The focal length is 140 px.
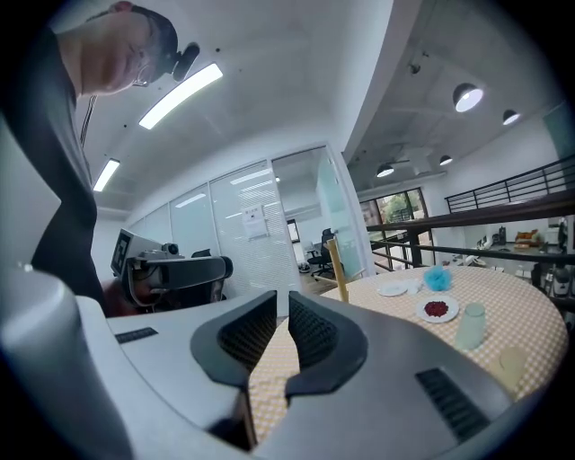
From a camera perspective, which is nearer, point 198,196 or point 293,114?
point 293,114

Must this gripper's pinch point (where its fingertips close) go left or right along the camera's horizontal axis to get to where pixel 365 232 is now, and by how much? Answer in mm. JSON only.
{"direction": "right", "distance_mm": 1081}

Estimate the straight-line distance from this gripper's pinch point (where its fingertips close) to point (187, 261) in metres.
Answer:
0.098

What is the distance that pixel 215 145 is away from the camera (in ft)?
6.890

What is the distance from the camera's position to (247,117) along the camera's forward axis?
78.71 inches

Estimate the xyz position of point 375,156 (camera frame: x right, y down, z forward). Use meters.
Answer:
(3.101, -2.417, 3.877)

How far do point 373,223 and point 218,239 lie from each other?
5412 millimetres

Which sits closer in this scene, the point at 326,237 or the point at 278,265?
the point at 278,265

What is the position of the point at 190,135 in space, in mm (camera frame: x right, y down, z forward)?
(-1924, -1872, 2125)

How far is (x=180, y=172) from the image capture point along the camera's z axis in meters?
2.218

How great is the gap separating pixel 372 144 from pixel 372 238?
3.424 meters

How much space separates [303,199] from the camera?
183.92 inches

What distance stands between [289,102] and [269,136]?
76.9 cm

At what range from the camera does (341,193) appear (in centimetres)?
179.5

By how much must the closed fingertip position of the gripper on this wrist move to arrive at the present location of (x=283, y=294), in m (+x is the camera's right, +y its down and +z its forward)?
(-0.019, 0.937, 1.760)

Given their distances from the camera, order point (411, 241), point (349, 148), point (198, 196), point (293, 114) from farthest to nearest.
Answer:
point (198, 196), point (293, 114), point (349, 148), point (411, 241)

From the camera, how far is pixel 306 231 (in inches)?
195.91

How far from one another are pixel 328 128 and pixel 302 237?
3.731m

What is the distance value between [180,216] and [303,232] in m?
3.887

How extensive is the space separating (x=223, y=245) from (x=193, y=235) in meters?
0.648

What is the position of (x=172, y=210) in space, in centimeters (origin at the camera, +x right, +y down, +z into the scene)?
(-221.3, -31.7, 222.2)

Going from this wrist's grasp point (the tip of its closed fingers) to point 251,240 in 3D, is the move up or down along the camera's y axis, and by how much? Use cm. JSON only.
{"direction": "down", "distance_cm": 14.8}

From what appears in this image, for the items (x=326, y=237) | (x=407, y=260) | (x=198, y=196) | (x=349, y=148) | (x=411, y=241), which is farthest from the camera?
(x=326, y=237)

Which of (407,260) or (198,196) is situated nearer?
(407,260)

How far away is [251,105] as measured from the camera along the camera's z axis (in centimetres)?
191.7

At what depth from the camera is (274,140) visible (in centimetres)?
194.2

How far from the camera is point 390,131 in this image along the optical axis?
282.5 centimetres
